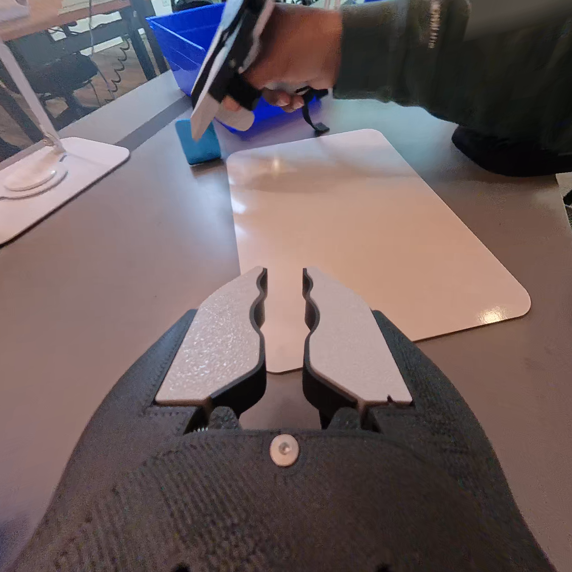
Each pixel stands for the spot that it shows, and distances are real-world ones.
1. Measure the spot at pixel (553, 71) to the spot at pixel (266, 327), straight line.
33.1 centimeters
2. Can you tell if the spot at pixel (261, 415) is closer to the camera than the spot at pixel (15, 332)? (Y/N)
Y
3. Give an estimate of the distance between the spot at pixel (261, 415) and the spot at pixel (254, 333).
10.7 centimeters
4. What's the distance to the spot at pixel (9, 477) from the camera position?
15.3 centimeters
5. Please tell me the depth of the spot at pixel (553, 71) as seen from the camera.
20.8 centimeters
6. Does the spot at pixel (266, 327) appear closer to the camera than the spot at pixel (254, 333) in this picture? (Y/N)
N
